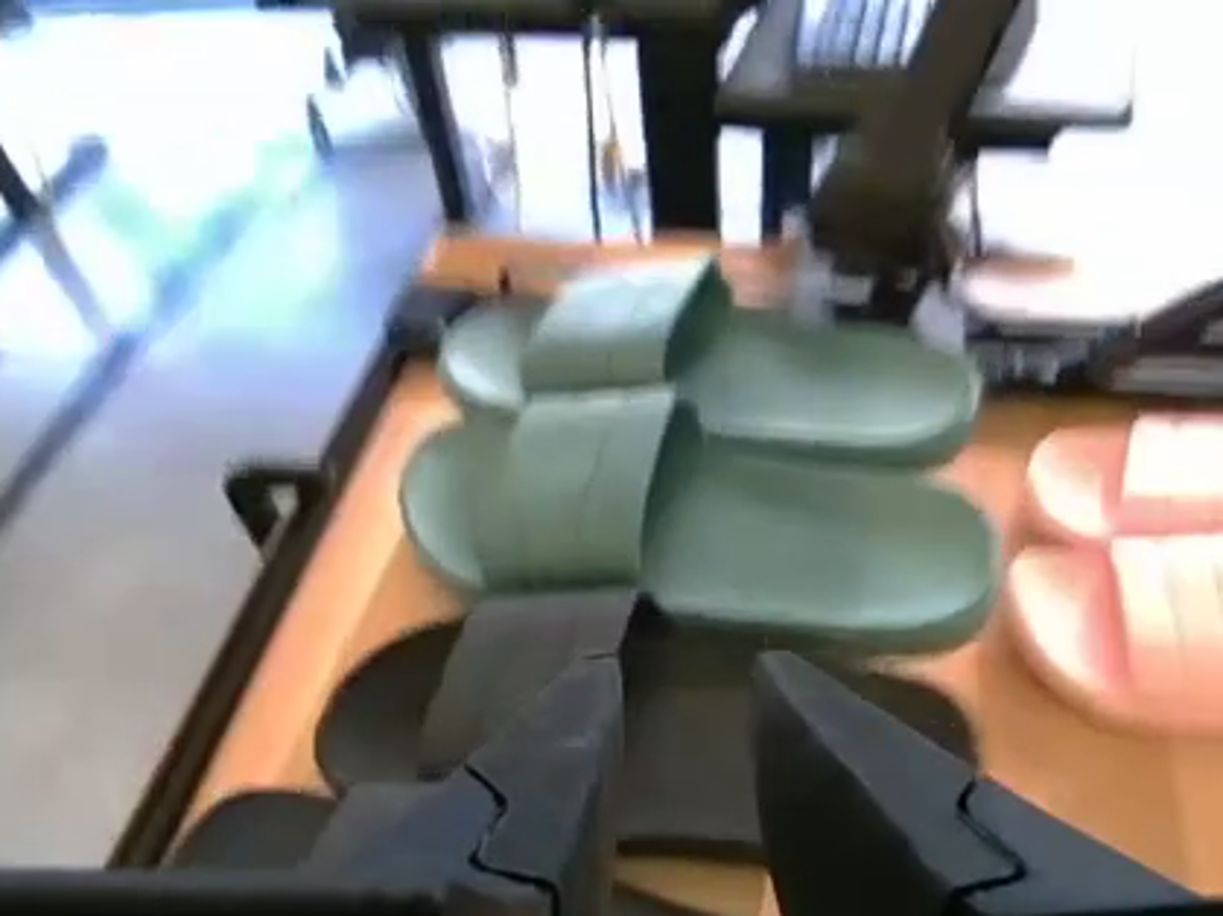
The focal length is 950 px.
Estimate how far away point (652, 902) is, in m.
0.307
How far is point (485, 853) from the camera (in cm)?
6.1
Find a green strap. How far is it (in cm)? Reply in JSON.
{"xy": [629, 316], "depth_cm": 43.9}
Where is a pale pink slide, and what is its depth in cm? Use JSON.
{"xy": [1180, 643], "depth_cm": 48.7}
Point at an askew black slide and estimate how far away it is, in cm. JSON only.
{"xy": [448, 684], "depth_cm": 32.6}
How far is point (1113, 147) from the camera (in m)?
0.841
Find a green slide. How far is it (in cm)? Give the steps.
Position in the image: (576, 497)
Opposite edges: (409, 467), (996, 553)
Size in the image = sqrt((996 - 409)^2 + (553 - 467)^2) = 593 px
Actual size ≈ 25.1 cm
Depth = focal length * actual size / size in the image = 950 * 25.1 / 593 = 40.2 cm
